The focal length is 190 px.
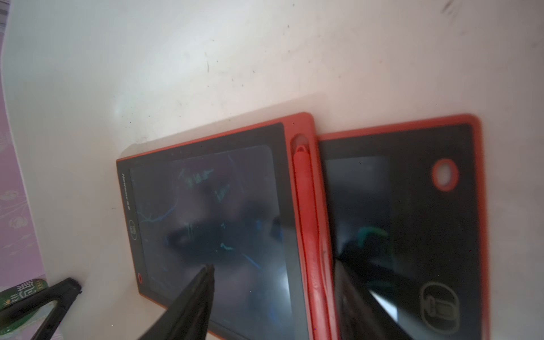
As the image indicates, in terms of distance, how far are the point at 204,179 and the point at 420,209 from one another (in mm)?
124

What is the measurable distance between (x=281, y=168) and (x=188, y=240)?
0.11 meters

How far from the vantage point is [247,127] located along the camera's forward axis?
11.1 centimetres

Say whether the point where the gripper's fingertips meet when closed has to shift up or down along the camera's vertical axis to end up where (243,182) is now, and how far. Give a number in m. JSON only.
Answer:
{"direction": "up", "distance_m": 0.042}

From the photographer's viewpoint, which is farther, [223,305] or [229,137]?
[223,305]

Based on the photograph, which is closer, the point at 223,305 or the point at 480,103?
the point at 480,103

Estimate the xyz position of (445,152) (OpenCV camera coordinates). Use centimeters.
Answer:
(6.6, -0.5, 7.2)

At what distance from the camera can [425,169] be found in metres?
0.08

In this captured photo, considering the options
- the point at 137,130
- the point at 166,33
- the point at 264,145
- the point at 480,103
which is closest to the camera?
the point at 480,103

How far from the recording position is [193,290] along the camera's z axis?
77 mm

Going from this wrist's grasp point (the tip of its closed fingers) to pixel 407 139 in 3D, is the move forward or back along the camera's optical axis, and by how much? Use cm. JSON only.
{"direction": "back", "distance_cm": 1.8}

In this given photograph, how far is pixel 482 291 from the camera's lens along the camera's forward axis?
0.07m

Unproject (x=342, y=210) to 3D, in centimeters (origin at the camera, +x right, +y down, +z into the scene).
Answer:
(3.5, 2.0, 9.4)

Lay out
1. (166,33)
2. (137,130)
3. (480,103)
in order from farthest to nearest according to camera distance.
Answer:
1. (137,130)
2. (166,33)
3. (480,103)

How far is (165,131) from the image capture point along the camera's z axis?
165 millimetres

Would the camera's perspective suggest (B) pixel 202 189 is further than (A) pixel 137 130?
No

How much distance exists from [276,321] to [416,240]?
95mm

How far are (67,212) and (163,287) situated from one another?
111 mm

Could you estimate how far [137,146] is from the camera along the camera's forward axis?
192 mm

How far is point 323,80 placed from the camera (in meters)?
0.10

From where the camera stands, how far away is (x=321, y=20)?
0.09 metres

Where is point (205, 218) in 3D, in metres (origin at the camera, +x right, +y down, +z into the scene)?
(-0.050, 0.036, 0.143)

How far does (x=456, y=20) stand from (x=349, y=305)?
106 mm

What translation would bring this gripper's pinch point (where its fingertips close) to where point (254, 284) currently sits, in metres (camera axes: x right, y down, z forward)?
(-0.012, 0.023, 0.032)

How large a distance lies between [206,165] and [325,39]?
100mm

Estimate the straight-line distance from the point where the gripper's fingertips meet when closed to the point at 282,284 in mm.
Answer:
26

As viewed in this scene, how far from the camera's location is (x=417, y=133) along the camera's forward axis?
0.07 meters
